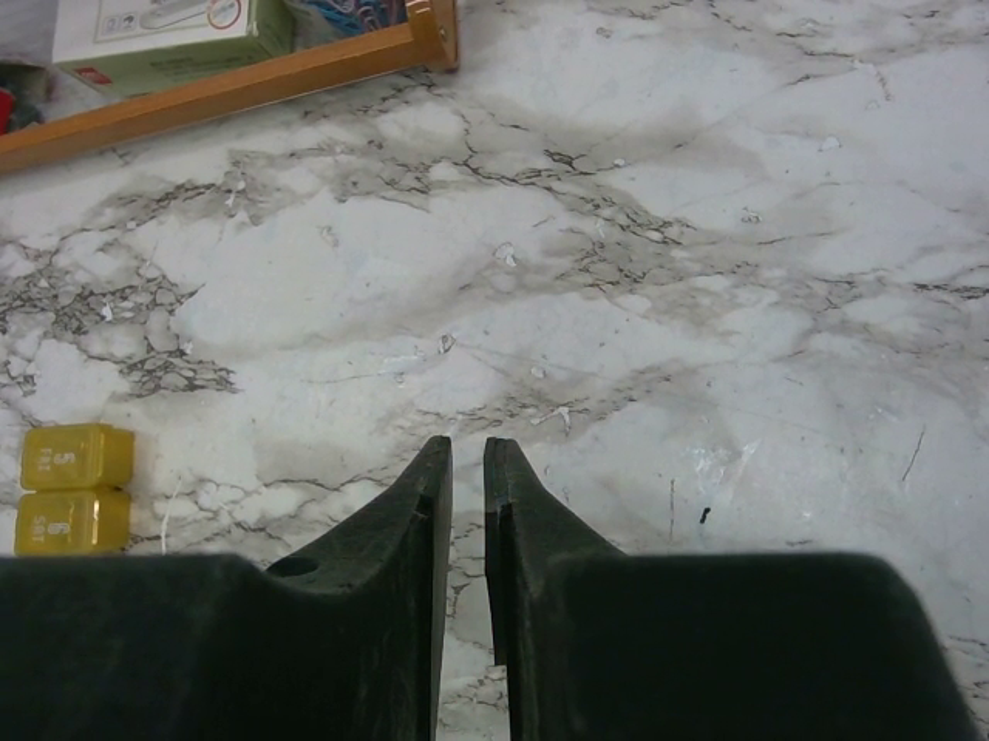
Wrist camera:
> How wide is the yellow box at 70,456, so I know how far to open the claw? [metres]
approx. 0.028 m
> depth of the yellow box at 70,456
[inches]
approx. 10.5 in
